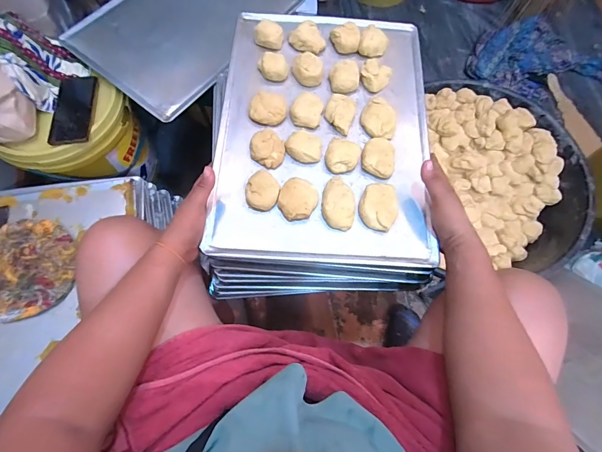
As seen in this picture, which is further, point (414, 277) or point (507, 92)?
point (507, 92)

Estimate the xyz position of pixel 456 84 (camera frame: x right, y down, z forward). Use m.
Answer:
(0.427, -0.392, 0.918)

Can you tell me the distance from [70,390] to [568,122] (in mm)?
1447

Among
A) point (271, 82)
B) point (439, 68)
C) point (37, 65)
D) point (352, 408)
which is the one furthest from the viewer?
point (439, 68)

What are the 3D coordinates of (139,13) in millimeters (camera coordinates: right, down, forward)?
(-360, -473, 726)

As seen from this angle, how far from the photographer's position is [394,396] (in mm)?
427

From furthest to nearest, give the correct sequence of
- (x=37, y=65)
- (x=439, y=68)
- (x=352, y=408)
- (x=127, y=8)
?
1. (x=439, y=68)
2. (x=127, y=8)
3. (x=37, y=65)
4. (x=352, y=408)

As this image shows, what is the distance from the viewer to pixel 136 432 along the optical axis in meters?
0.37

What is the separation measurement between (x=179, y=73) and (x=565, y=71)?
4.175 ft

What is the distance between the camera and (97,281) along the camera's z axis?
41.7 cm

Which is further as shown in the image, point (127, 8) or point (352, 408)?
point (127, 8)

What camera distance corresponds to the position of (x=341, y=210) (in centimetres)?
46.7

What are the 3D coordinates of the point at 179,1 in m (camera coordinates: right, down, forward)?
(-0.275, -0.505, 0.734)

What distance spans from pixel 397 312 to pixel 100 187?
75.7 centimetres

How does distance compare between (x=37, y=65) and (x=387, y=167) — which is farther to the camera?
(x=37, y=65)

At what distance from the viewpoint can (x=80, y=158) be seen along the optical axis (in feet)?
2.24

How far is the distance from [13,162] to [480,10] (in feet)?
4.94

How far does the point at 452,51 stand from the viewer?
3.870 ft

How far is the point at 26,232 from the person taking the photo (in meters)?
0.64

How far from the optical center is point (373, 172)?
497 millimetres

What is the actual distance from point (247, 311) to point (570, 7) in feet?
4.88

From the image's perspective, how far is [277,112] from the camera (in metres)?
0.52

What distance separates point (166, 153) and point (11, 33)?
0.45 metres
